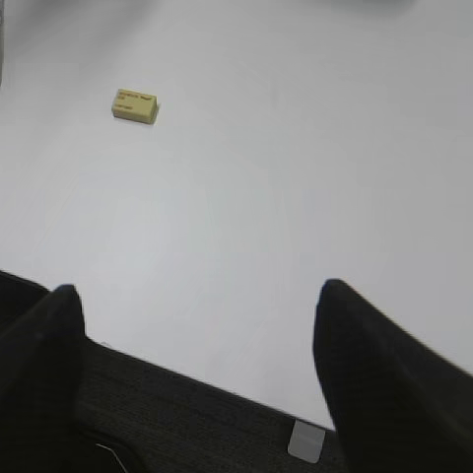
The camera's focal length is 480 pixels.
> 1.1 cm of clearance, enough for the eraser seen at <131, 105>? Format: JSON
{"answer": false}
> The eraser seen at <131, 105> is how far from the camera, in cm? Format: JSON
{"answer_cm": 38}
